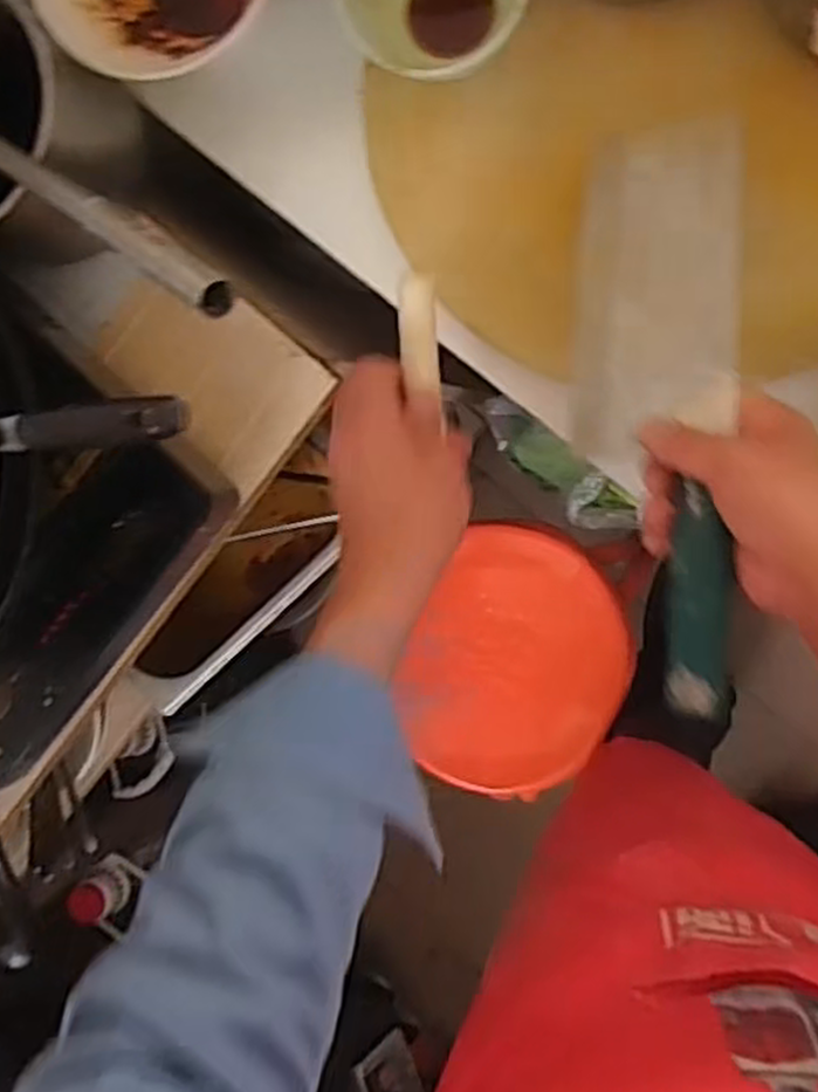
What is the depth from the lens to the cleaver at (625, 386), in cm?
49.3
